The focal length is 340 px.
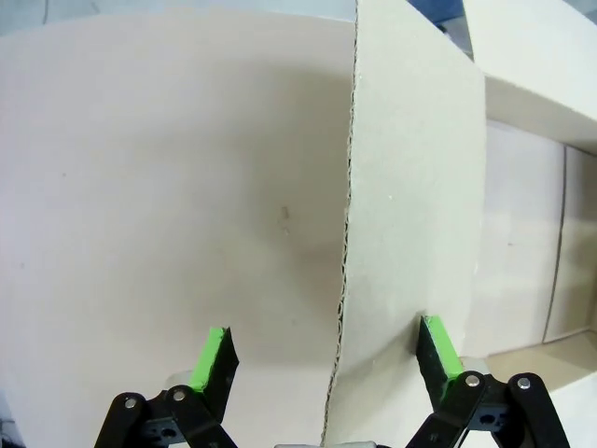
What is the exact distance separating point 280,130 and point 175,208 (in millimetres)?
105

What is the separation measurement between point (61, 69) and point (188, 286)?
23.5 cm

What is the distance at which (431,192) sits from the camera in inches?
4.90

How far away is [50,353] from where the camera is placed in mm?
259

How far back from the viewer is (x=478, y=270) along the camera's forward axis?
29.7cm

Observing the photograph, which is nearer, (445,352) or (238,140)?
(445,352)

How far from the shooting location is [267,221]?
0.890 ft

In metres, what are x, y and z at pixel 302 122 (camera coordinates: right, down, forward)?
(0.003, -0.086, 0.266)

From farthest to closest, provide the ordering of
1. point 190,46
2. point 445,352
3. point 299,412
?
point 299,412, point 190,46, point 445,352

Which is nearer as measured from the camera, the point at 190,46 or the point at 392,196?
the point at 392,196

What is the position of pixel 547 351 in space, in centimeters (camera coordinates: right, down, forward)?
(29.8, 14.6, 30.9)

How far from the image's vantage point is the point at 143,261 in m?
0.262

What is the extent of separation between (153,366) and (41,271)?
5.50 inches

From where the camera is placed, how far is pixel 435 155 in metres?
0.124

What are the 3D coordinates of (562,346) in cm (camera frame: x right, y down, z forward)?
(33.1, 14.7, 31.2)

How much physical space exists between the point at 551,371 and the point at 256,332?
0.313m

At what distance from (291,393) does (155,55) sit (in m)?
0.325

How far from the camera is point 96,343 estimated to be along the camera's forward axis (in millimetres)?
264

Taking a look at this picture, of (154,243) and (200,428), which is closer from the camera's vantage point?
(200,428)

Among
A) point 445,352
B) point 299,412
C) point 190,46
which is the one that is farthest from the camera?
point 299,412

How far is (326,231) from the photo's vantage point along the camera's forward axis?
27.8 cm

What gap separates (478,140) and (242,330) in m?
0.230

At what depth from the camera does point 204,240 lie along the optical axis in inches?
10.50
